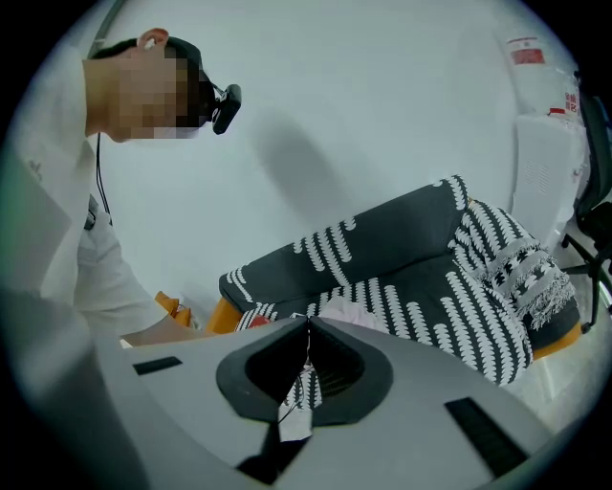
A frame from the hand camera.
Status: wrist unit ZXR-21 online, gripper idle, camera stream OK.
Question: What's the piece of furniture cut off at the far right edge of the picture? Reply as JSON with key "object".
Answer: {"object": "office chair"}

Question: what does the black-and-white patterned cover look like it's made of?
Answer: It looks like woven fabric with a fringed edge.

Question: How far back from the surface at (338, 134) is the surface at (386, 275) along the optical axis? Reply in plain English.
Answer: Looks like 0.206 m.

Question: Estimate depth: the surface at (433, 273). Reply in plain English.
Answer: Maybe 0.475 m.

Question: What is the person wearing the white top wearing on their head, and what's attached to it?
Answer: A dark head strap or cap with a small black device sticking out at the front.

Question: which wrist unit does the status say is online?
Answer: ZXR-21

